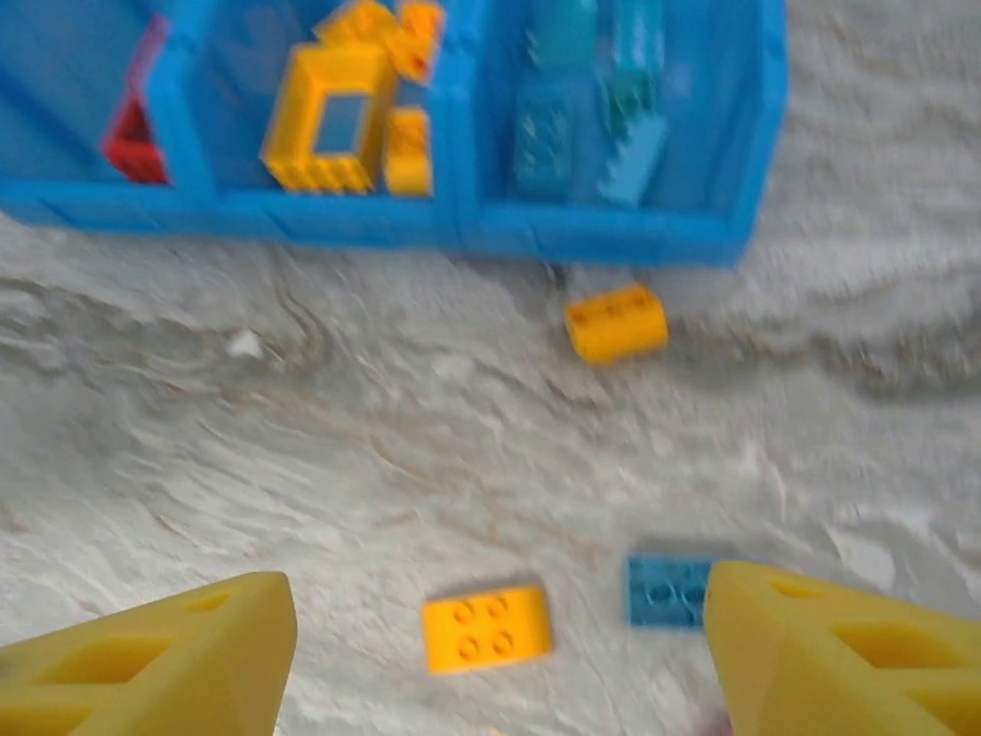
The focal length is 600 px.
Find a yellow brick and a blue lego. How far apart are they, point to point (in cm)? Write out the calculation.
Yellow brick: at (498, 627), depth ≈ 28.2 cm
Blue lego: at (666, 586), depth ≈ 27.8 cm
Offset in the image plane ≈ 8.1 cm
Depth offset = 28.2 − 27.8 = 0.4 cm
Straight-line distance = √(offset in the image plane² + depth offset²) = √(8.1² + 0.4²) = 8.1 cm
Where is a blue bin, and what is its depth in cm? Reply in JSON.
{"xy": [66, 49], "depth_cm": 39.9}
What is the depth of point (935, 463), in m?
0.302
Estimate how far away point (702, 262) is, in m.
0.325
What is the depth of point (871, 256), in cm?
34.6
